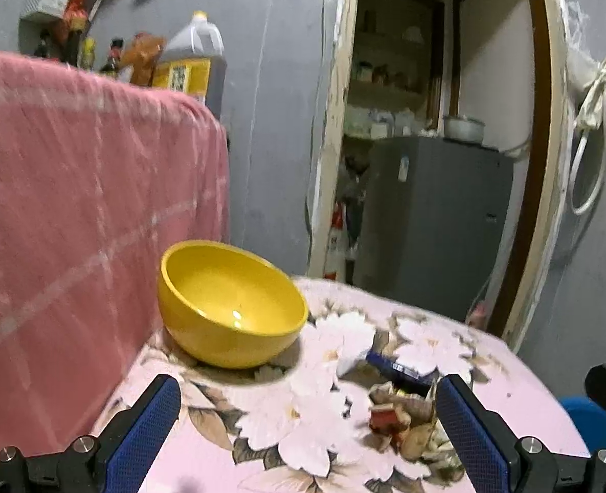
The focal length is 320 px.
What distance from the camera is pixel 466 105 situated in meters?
1.541

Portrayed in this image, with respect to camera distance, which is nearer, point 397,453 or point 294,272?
point 397,453

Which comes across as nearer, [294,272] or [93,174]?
[93,174]

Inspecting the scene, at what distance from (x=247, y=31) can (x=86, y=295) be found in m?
0.682

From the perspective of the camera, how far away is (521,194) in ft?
3.513

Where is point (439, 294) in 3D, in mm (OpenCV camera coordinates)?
(568, 186, 1214)

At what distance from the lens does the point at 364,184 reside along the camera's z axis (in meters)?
1.599

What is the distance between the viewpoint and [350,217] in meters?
1.665

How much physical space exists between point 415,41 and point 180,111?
208.6 centimetres

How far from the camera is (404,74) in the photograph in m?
1.804

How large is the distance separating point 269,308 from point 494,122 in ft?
5.046

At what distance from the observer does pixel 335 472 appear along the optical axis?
16.7 cm

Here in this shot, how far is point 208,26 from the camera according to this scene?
0.491 meters

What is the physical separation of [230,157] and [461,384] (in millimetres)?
671

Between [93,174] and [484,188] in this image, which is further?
[484,188]

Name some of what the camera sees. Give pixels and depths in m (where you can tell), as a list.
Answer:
- pink plaid cloth [21,199]
- dark blue wrapper [398,368]: 0.242 m

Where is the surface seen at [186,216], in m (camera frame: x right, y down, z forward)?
(-0.143, -0.040, 0.369)

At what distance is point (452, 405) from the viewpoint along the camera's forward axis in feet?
0.280
